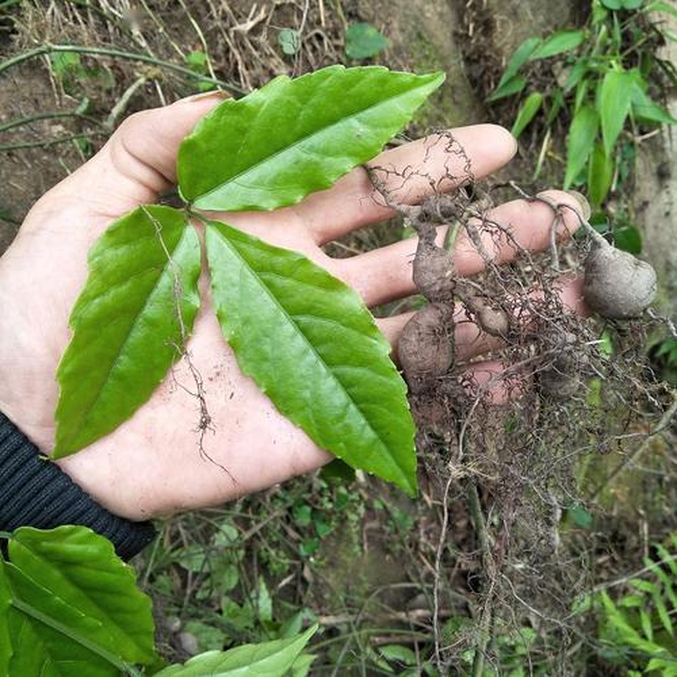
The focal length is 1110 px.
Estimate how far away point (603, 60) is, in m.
0.455
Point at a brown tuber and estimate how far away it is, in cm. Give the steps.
Position in the image: (427, 347)
Edges: (416, 391), (436, 303)
Span in pixels = √((436 − 416)² + (391 − 303)²) = 90 px
Actual span ≈ 2.9 cm
Distance from the camera = focal length × actual span ÷ span in pixels = 1110 × 2.9 ÷ 90 = 35.8 cm
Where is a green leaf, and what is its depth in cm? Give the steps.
Position in the image: (312, 354)
Edges: (209, 224), (415, 492)
Span in pixels = √((415 − 209)² + (492 − 224)²) = 338 px
Actual span ≈ 10.1 cm
Distance from the camera = focal length × actual span ÷ span in pixels = 1110 × 10.1 ÷ 338 = 33.2 cm
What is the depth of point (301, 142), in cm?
32.6
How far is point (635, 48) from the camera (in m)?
0.463
